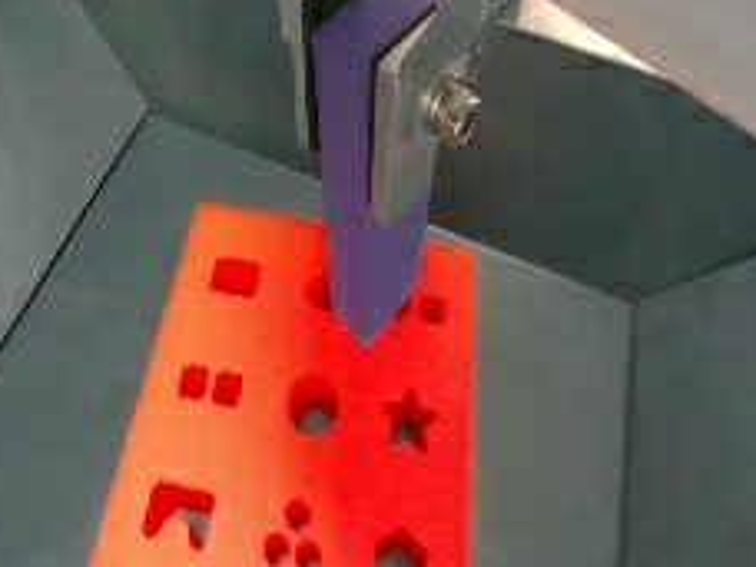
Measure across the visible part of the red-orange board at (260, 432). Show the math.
Physical size ≈ 22.7 cm
Opposite edges: (137, 410), (470, 470)
Size in the image = √((470 − 137)² + (470 − 410)²) = 338 px
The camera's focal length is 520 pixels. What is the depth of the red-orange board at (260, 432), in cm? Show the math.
Depth = focal length × physical size / size in the image = 520 × 22.7 / 338 = 34.9 cm
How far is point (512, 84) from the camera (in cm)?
40.0
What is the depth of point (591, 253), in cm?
44.3
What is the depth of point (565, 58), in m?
0.38
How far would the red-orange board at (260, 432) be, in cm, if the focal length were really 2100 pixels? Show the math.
Depth = focal length × physical size / size in the image = 2100 × 22.7 / 338 = 141.0 cm
